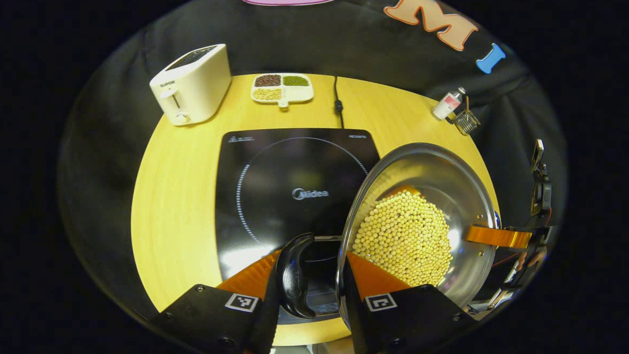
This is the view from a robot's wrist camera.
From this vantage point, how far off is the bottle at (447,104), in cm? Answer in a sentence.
It's roughly 41.2 cm from the lens.
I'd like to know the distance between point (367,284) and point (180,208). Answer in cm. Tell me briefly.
Close to 30.1 cm.
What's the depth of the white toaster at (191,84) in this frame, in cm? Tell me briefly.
20.3 cm or so.
